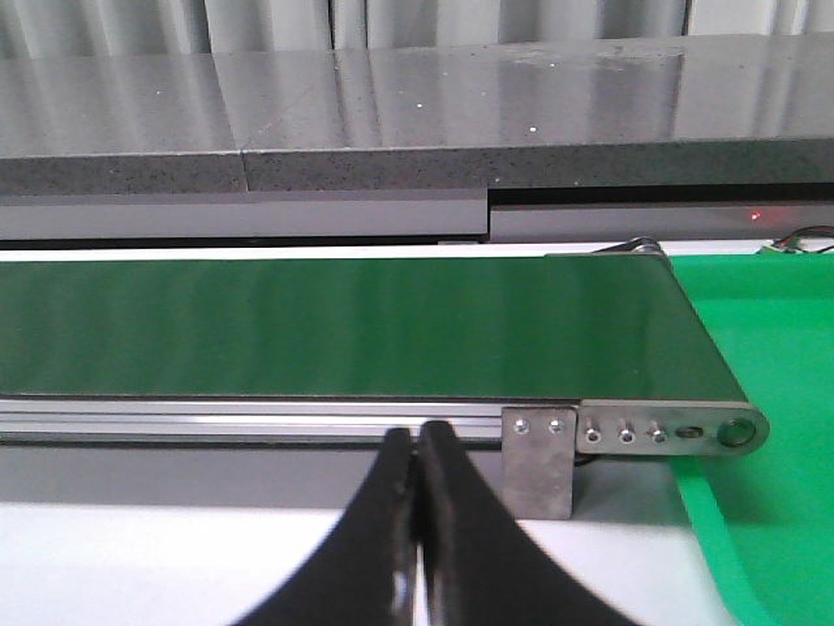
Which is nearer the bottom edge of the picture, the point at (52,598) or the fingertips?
The point at (52,598).
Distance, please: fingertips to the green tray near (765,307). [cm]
44.3 cm.
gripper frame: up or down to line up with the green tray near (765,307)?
Down.
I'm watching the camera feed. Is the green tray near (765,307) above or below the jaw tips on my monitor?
Above.
